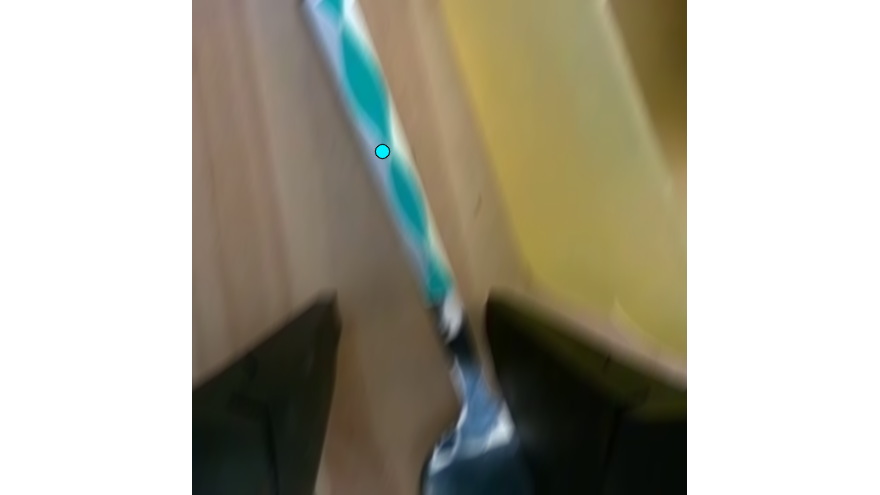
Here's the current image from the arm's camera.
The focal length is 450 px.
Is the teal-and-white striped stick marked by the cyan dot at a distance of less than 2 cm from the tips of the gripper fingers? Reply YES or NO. NO.
